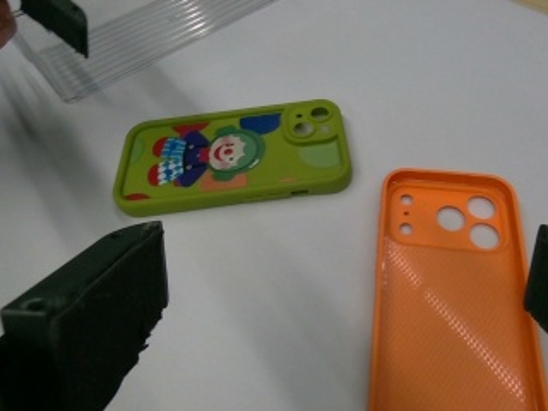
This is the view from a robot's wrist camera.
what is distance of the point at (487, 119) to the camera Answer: 24.5 cm
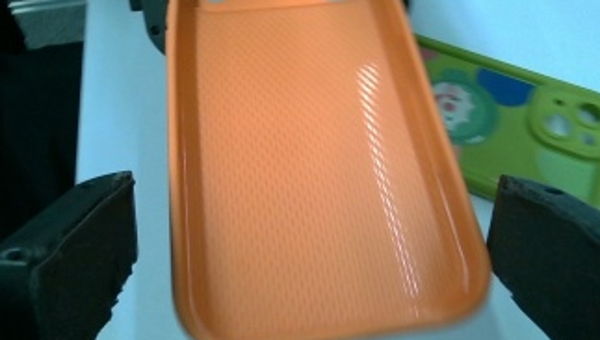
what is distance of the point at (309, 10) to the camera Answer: 14.5 cm
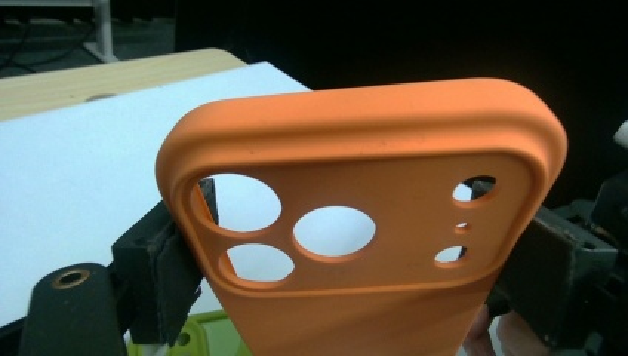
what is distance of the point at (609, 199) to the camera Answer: 13.4 cm
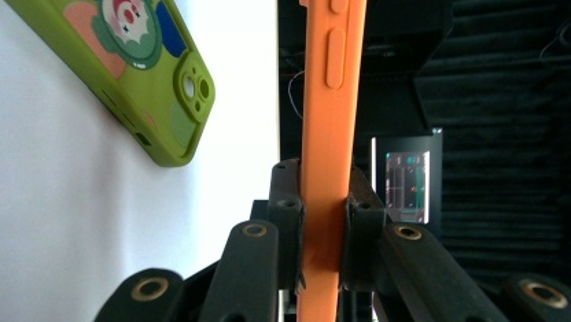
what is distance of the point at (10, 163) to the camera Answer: 9.7 cm
